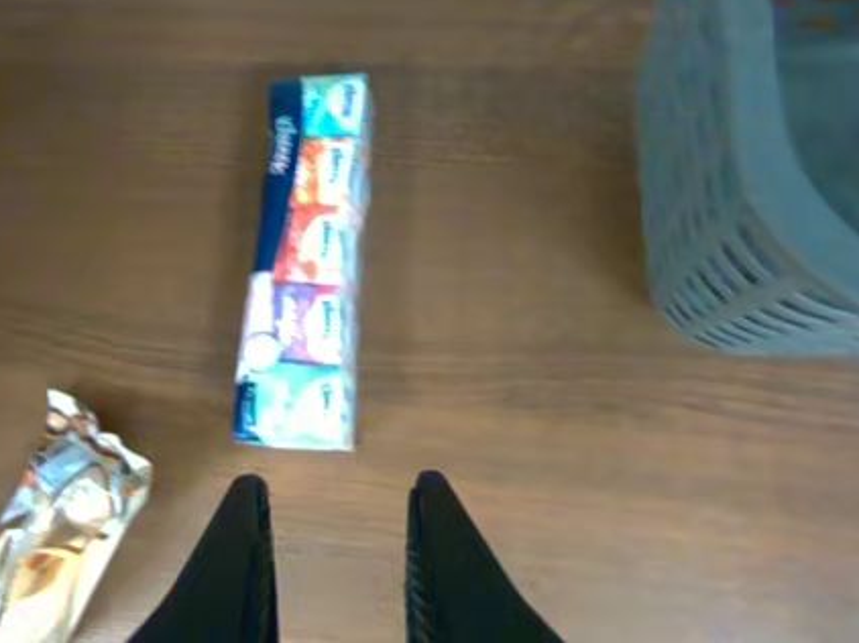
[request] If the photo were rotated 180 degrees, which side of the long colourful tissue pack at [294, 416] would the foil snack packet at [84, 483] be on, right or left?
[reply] Right.
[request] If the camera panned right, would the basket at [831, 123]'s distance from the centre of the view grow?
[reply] No.
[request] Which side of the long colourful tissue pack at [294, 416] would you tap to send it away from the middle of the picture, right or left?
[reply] Right.
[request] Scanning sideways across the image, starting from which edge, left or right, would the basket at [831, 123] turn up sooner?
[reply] Right.
